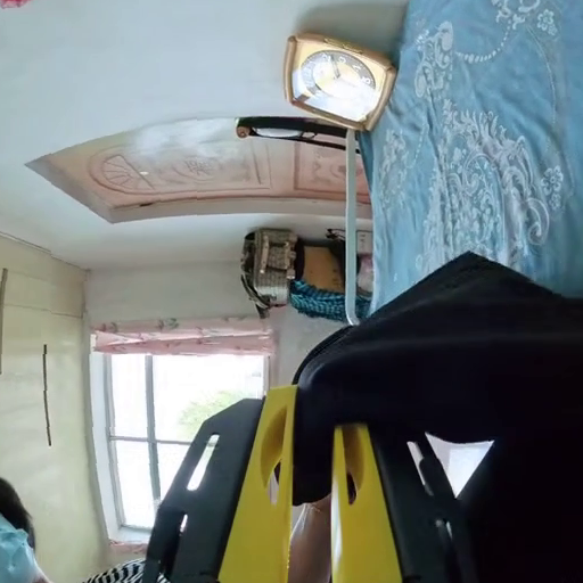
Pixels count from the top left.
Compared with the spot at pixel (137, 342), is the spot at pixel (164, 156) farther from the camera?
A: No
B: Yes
A

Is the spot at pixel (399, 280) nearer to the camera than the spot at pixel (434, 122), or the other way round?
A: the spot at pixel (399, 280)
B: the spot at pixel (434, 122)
B

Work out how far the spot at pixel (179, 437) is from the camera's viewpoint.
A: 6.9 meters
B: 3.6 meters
B

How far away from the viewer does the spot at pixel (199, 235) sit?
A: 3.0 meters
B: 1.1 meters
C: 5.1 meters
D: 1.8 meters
A

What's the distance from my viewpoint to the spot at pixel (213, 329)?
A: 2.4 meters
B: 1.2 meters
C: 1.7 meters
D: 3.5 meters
D

